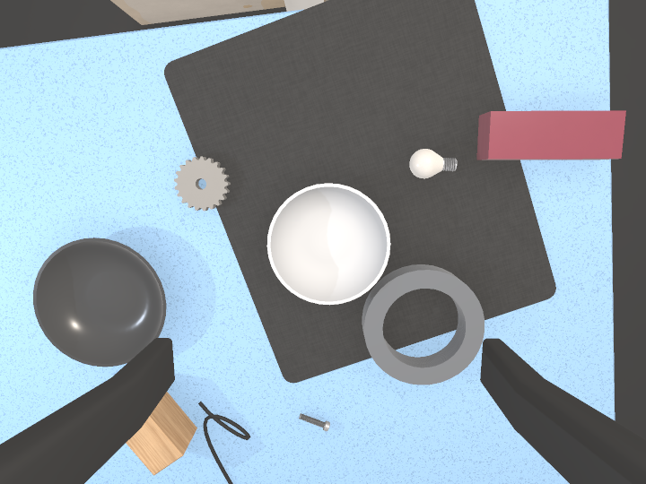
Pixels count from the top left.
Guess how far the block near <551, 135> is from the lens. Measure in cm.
36.9 cm
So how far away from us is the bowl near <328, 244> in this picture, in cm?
41.1 cm
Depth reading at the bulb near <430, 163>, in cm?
37.7 cm
